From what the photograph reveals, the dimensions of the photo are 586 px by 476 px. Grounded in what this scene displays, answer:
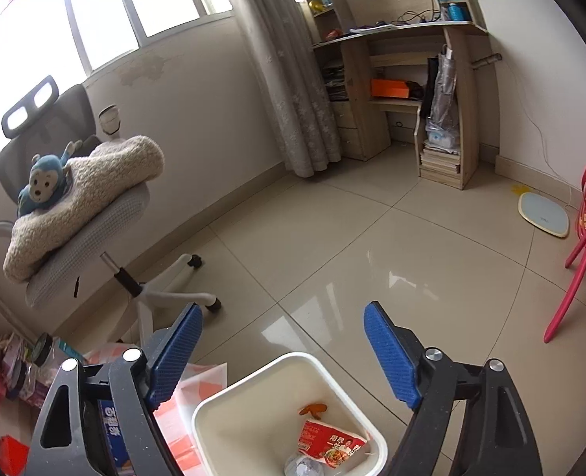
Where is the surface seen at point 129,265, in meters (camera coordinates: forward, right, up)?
(1.126, -0.913, -0.148)

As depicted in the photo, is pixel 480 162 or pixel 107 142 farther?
pixel 480 162

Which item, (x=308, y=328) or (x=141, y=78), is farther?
(x=141, y=78)

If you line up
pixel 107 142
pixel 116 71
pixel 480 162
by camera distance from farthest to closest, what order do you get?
pixel 480 162 > pixel 116 71 > pixel 107 142

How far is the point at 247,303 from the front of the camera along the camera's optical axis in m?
0.80

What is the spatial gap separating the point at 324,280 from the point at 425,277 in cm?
32.6

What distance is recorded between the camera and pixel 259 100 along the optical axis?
121.9cm

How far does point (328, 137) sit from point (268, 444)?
132.4 cm

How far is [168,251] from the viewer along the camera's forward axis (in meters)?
1.24

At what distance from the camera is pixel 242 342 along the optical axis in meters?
0.68

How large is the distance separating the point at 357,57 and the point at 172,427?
1.59m

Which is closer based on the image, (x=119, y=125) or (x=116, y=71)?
(x=119, y=125)

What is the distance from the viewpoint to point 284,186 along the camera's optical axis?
1.36 m

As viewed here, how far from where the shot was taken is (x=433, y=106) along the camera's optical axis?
72.8 cm

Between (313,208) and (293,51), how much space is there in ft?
2.60

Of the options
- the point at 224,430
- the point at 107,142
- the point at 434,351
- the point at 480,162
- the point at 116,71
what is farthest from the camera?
the point at 480,162

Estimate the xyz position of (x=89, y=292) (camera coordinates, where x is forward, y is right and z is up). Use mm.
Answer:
(1013, -1177, -310)

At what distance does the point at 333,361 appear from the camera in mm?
558

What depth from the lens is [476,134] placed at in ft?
2.69

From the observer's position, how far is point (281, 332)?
2.202 feet

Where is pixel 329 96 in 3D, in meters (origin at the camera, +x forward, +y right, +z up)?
(1.175, 0.210, 0.788)

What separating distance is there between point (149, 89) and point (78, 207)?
34.20 inches

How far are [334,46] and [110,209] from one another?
4.237 feet
